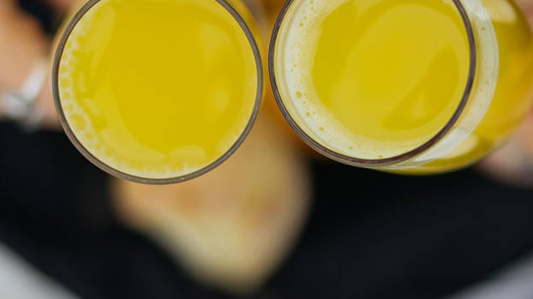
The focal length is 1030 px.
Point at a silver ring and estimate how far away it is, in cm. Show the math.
Pixel: (26, 98)
Endpoints: (15, 121), (44, 57)
Size in the image = √((44 − 15)² + (121 − 57)²) = 70 px
Physical size ≈ 2.3 cm
Depth = focal length × physical size / size in the image = 1030 × 2.3 / 70 = 33.8 cm
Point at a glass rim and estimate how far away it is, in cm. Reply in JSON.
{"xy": [462, 100], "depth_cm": 24.5}
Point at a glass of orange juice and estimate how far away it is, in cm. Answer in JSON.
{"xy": [402, 64], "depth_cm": 27.1}
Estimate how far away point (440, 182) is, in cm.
40.9
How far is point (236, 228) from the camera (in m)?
0.39
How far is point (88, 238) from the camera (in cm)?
39.1
